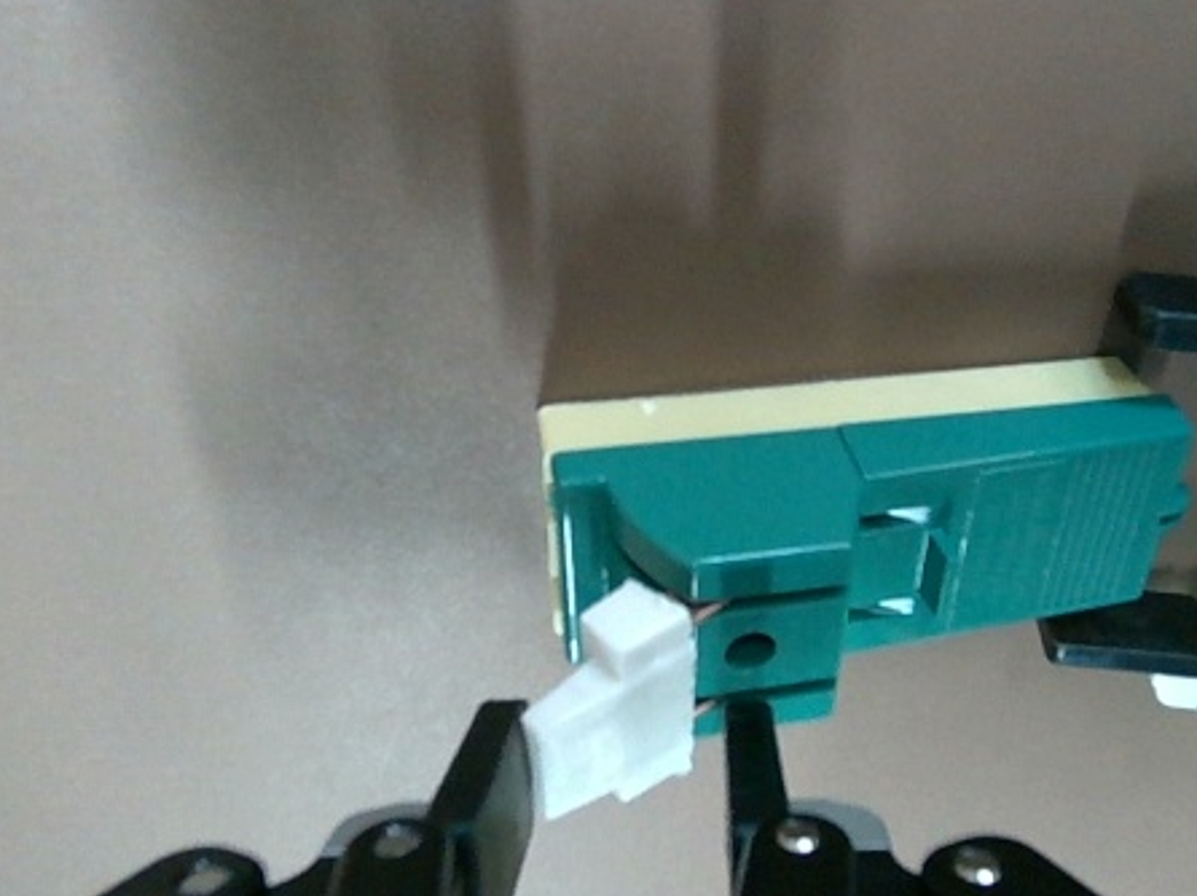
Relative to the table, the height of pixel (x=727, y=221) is 0 millimeters.
